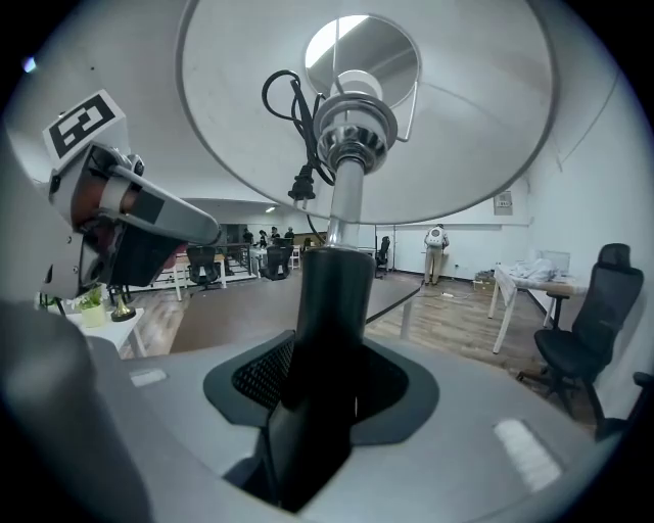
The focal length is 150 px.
(1) Point to a stem.
Solution: (332, 296)
(2) In terms of depth, which comes first from the camera: the point at (200, 147) or the point at (446, 207)? Reply in plain English.
Solution: It's the point at (446, 207).
(3) how far away is the point at (223, 185) from the camera in this shot
No need to be exact. Reply in plain English.
Solution: I'd say 3.2 m.
